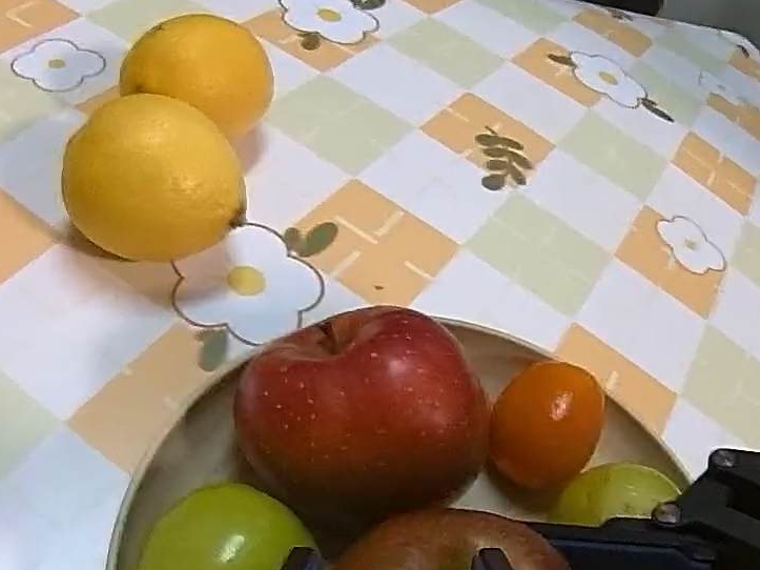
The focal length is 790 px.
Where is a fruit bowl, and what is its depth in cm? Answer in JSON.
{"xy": [192, 457], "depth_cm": 21.2}
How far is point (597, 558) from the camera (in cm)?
19.8
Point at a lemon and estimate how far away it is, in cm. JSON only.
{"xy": [151, 182], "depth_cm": 23.5}
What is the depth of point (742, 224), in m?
0.42
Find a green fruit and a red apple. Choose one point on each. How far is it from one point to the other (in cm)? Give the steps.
Green fruit: at (227, 537), depth ≈ 17.6 cm
Red apple: at (362, 414), depth ≈ 18.7 cm
Gap in the image plane ≈ 4.2 cm
Depth gap = 18.7 - 17.6 = 1.1 cm
Total distance = √(gap in the image plane² + depth gap²) = √(4.2² + 1.1²) = 4.3 cm
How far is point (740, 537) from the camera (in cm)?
18.6
